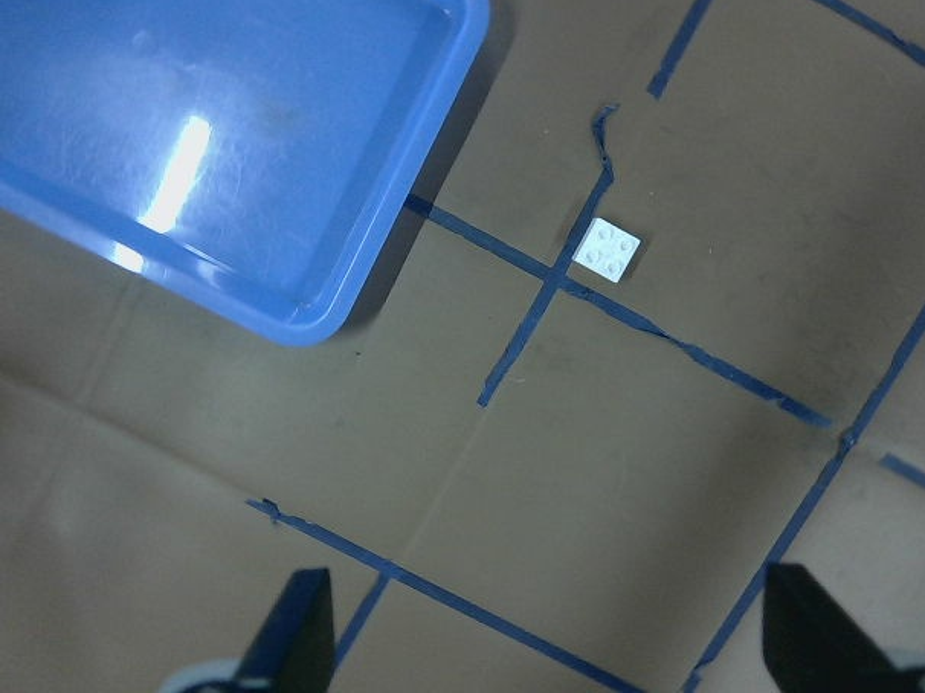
left or right to line up w/ the blue tray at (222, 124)?
=> For the blue tray, it's left.
How far forward must the end effector still travel before its fingertips come level with the blue tray? Answer in centimetres. A rough figure will do.
=> About 32 centimeters, forward only.
Which way in the onboard image, up or down, gets the tool pointing at the blue tray?
=> Move the hand up.
